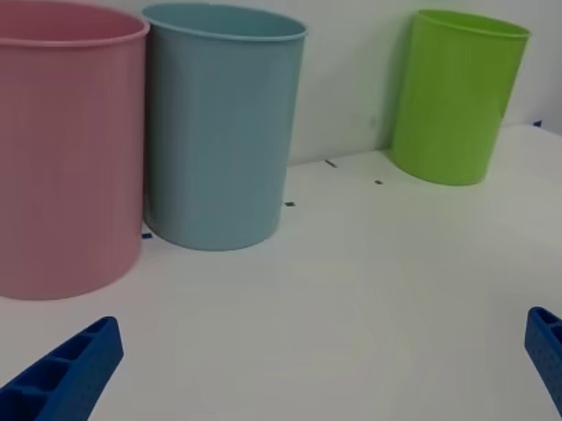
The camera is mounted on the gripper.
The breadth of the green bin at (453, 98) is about 6.1 inches.
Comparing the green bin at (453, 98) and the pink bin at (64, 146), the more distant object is the green bin.
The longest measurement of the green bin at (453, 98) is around 10.2 inches.
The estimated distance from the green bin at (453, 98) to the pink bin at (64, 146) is 19.8 inches.
